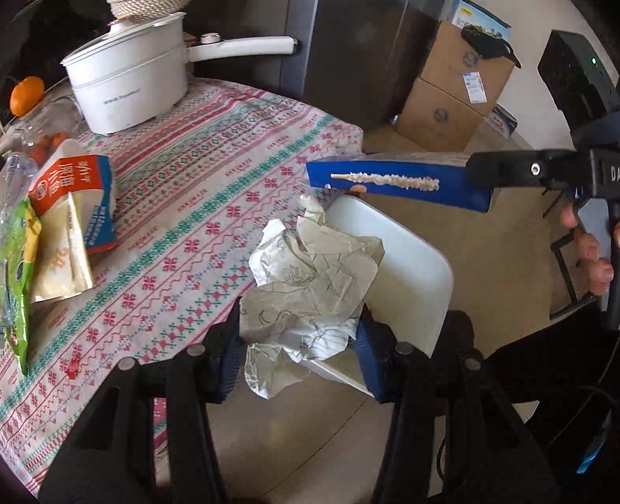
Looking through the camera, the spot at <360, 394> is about 17.8 in away.
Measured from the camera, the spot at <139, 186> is 9.5 in away.
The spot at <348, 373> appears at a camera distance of 9.3 in.
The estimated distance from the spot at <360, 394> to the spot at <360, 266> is 18.5 in.
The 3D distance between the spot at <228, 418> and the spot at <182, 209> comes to 16.2 in.
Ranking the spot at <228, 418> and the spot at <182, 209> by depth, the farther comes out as the spot at <228, 418>.
